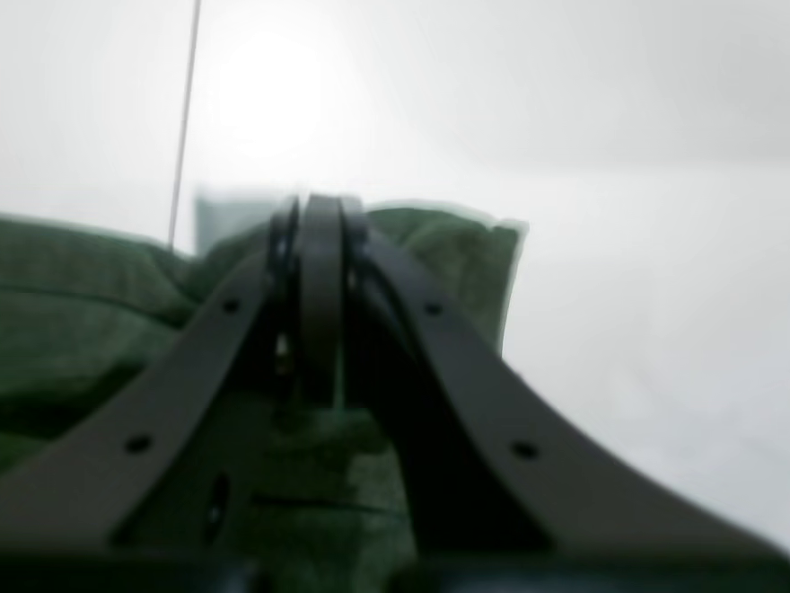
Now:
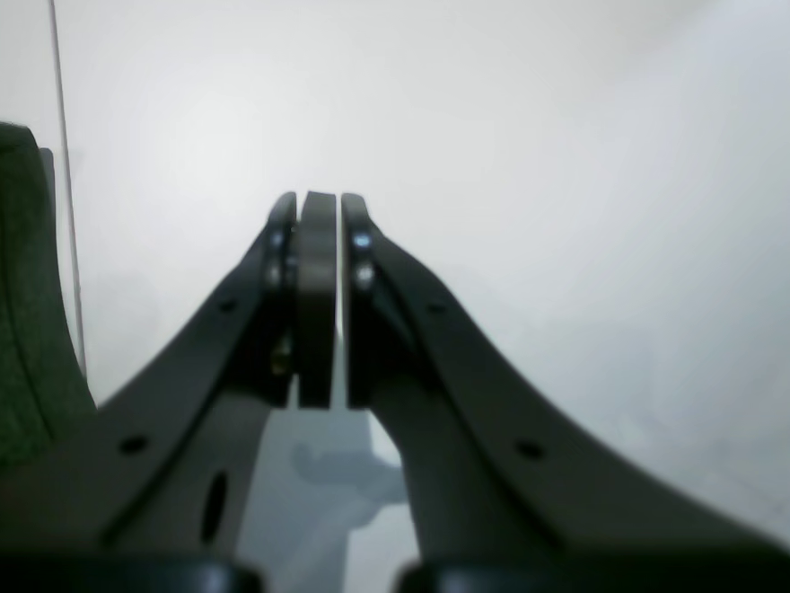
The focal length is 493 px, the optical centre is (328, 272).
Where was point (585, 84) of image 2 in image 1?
[728, 301]
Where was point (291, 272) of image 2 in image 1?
on the gripper
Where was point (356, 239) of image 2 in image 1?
on the gripper
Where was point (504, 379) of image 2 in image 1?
on the gripper
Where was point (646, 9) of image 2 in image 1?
out of view
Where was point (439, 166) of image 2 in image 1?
[544, 365]
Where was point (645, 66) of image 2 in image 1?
out of view
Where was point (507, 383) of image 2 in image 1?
on the gripper
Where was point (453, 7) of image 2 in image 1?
[615, 198]
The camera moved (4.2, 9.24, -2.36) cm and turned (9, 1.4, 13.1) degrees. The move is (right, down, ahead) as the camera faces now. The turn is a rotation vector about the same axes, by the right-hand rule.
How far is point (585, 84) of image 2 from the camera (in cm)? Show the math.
Match in image 1: (728, 301)
Lens distortion: small
With the camera's turn undone = (728, 301) rotated by (-9, -1.4, -13.1) degrees = (716, 288)
Disparity in y = 288 - 84 = 204 px
Pixels from centre = 288 - 272 = 16 px
Depth = (focal length * move down - pixels from centre * move ahead) / disparity = (493 * 9.24 - 16 * (-2.36)) / 204 = (4555.32 - (-37.76)) / 204 = 4593.08 / 204 = 22.5 cm
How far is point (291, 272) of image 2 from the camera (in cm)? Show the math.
Match in image 1: it moves with the camera, so can't triangulate
Depth ≈ 9.6 cm
